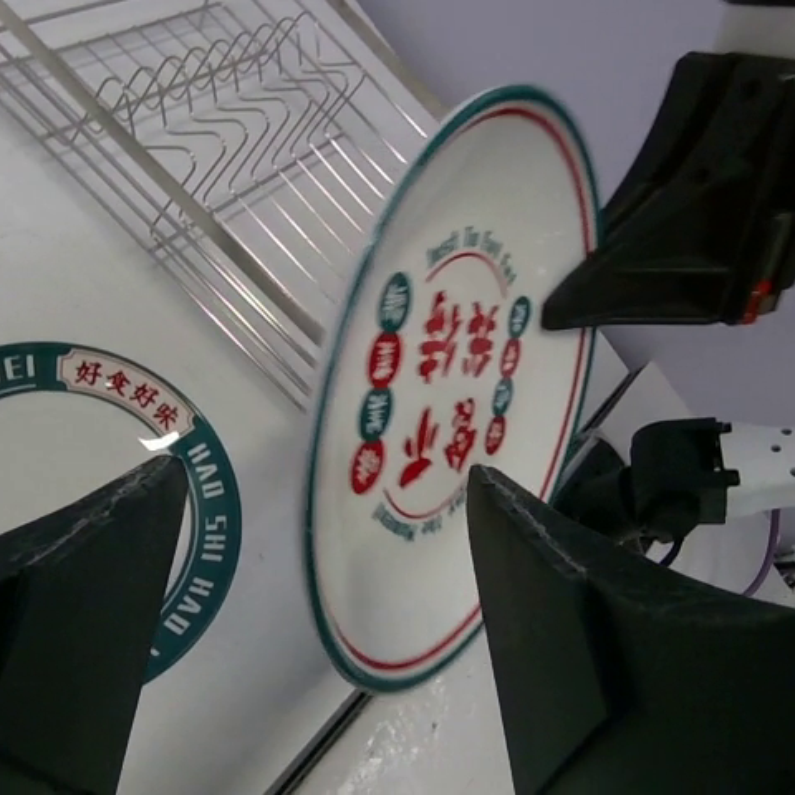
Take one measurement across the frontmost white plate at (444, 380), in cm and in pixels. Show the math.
Real span ≈ 18.6 cm
Opposite edges: (377, 691), (524, 86)
Span in pixels = √((524 - 377)² + (691 - 86)²) = 623 px
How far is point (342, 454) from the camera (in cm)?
18.5
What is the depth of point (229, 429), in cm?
46.2
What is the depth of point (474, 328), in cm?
23.3
